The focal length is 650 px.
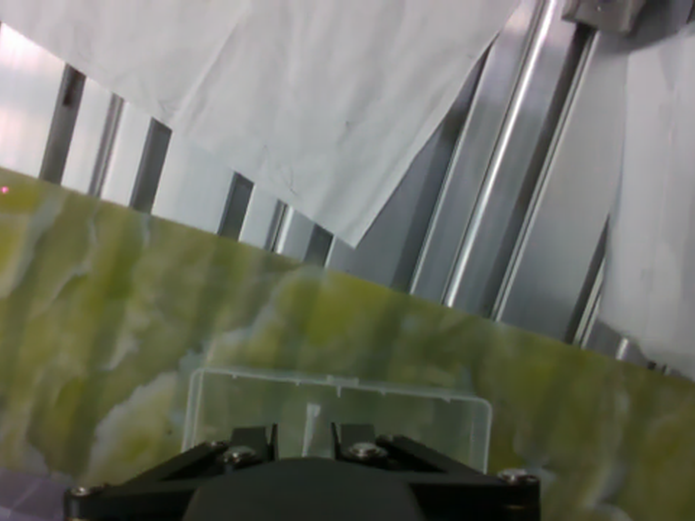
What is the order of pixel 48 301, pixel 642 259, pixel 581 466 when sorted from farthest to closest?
pixel 581 466 → pixel 48 301 → pixel 642 259

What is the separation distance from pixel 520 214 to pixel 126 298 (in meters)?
0.177

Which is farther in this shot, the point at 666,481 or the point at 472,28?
the point at 666,481

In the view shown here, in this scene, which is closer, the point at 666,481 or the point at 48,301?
the point at 48,301

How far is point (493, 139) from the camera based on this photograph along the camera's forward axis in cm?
28.5

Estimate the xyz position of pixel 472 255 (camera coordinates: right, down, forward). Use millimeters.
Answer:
(55, -2, 292)

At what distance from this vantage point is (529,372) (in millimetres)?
299

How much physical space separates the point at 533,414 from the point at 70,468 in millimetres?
212

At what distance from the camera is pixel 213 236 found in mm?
284

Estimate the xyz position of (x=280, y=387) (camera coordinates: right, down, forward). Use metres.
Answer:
(-0.030, 0.057, 0.294)

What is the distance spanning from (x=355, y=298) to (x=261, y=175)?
68 millimetres

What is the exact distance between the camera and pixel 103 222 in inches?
11.02

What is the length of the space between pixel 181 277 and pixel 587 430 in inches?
7.67

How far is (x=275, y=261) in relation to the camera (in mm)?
286

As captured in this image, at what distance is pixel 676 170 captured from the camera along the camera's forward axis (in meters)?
0.249

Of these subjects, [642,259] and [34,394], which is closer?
[642,259]

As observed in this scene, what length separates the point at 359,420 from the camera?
29.8 centimetres

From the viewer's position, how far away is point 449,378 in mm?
297

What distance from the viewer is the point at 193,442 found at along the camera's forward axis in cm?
29.6

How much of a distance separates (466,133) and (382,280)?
73 mm

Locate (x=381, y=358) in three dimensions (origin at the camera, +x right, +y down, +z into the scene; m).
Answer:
(0.015, 0.044, 0.295)

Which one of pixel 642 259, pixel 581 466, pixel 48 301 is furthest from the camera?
pixel 581 466

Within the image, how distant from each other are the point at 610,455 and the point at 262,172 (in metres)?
0.202
